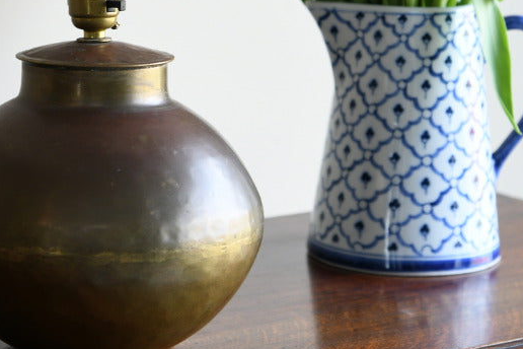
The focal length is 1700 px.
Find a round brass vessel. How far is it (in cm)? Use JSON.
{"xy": [93, 209], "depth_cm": 116.0}
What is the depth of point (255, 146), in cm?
173.8
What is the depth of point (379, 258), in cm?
143.9
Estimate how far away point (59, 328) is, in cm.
118.0
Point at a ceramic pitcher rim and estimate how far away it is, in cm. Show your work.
Pixel: (388, 7)
Opposite edges: (305, 5), (474, 9)
Span in pixels = √((474 - 305)² + (9 - 5)²) = 169 px
Physical span ≈ 14.1 cm
Distance from the camera = focal length × physical span / span in pixels = 1700 × 14.1 / 169 = 141.8 cm
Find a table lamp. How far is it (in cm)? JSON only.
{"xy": [91, 111], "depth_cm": 120.7}
